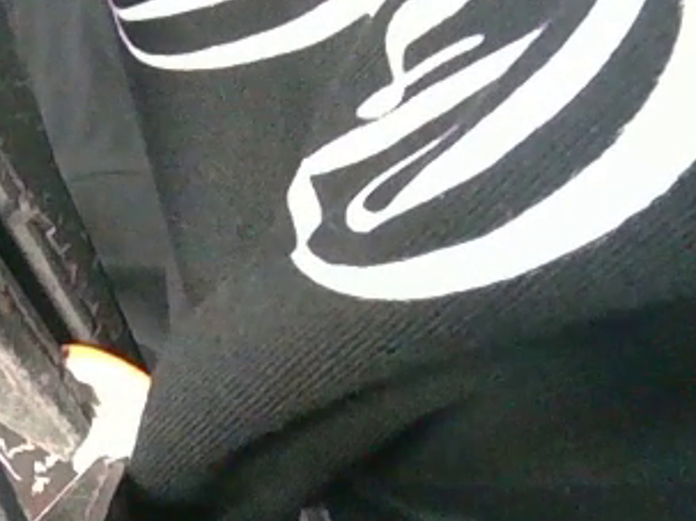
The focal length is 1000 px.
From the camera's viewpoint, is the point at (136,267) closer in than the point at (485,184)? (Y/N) N
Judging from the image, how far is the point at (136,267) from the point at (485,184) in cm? Just about 15.8 cm.
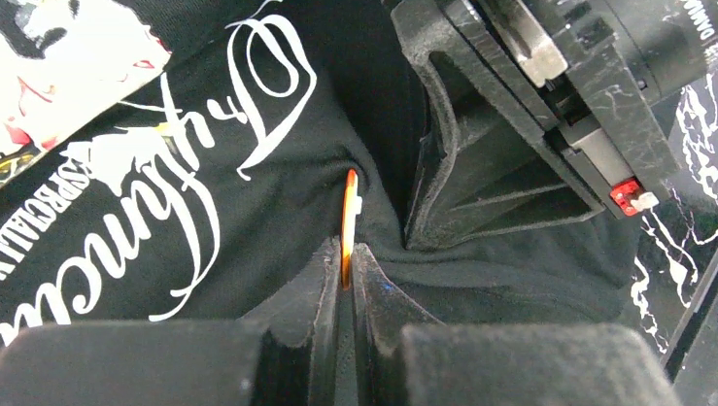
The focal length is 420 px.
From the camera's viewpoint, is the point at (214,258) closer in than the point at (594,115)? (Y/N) N
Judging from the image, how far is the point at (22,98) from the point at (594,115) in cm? Just about 14.3 cm.
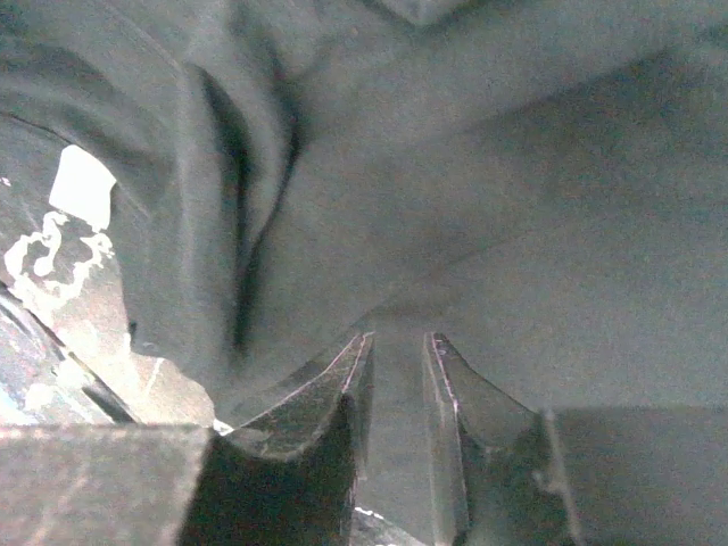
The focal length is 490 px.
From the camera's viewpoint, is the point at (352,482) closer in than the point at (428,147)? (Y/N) Y
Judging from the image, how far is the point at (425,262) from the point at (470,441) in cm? Just about 11.9 cm.
